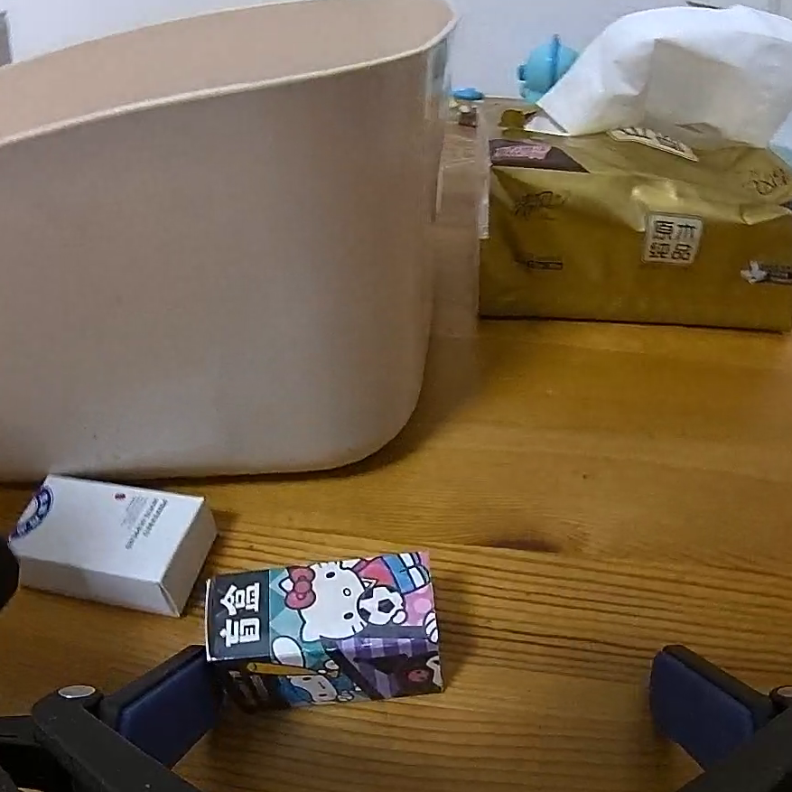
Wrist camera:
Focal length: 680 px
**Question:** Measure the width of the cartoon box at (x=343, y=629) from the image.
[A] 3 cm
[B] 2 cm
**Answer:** A

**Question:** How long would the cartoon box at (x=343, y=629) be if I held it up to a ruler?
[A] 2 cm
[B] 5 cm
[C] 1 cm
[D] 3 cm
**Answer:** B

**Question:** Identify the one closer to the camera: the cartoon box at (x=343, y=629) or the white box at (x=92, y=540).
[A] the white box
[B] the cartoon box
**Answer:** B

